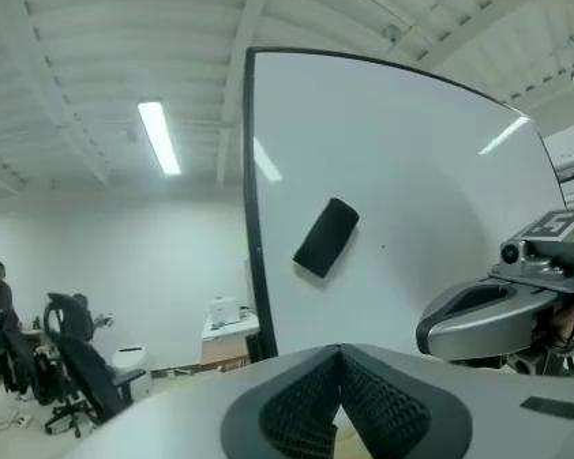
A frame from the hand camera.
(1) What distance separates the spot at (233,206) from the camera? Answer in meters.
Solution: 3.243
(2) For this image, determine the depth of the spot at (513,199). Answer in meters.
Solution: 0.353
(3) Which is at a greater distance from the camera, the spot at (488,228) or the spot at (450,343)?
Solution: spot at (488,228)
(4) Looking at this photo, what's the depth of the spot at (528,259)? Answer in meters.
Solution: 0.103
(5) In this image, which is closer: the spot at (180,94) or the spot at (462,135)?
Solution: spot at (462,135)
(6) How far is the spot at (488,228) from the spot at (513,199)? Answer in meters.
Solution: 0.180
